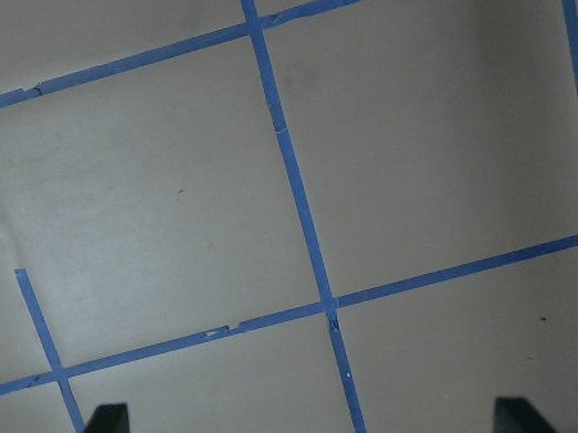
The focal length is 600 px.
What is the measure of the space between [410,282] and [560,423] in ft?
0.642

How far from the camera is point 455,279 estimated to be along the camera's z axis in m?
0.516

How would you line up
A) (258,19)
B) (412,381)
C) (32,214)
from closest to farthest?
(258,19) → (32,214) → (412,381)

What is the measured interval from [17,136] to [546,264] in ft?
1.483

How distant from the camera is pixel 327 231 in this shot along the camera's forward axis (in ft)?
1.646

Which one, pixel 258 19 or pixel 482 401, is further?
pixel 482 401

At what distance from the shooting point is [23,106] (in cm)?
46.7

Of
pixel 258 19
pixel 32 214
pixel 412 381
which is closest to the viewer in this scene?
pixel 258 19

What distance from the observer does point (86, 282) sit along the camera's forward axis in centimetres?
50.6

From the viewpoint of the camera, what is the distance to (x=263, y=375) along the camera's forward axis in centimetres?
53.2

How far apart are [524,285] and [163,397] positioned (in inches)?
13.00

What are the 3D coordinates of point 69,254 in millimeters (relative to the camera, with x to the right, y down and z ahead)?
(-186, 32, 499)

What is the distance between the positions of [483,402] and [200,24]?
0.408 metres

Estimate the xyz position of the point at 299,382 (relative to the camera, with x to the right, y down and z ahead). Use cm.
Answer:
(0.9, 14.7, 53.5)

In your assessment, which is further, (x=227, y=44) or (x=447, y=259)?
(x=447, y=259)

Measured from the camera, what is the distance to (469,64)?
471mm

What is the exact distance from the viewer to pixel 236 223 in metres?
0.497

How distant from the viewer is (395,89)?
0.474 m

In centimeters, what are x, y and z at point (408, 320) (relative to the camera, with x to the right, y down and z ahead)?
(10.3, 9.0, 52.4)

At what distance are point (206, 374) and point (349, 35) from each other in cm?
31.4

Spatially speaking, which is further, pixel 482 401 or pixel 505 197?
pixel 482 401

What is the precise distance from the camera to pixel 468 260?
51.2 centimetres

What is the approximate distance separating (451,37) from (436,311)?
0.228 metres
